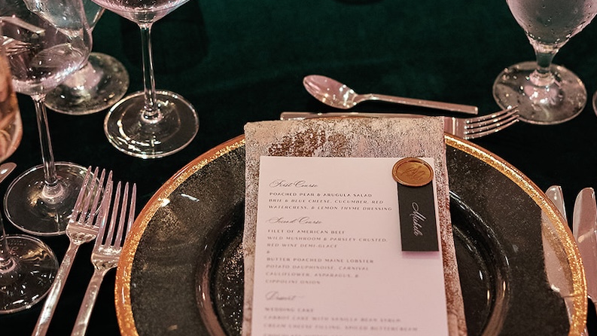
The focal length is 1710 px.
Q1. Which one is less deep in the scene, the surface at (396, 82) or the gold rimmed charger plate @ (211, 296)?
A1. The gold rimmed charger plate @ (211, 296)

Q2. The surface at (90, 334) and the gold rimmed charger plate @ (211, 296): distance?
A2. Approx. 0.09 m

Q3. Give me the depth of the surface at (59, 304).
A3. Approx. 1.22 m

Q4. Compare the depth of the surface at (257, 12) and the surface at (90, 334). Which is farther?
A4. The surface at (257, 12)

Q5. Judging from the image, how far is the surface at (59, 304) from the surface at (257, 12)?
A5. Approx. 0.38 m

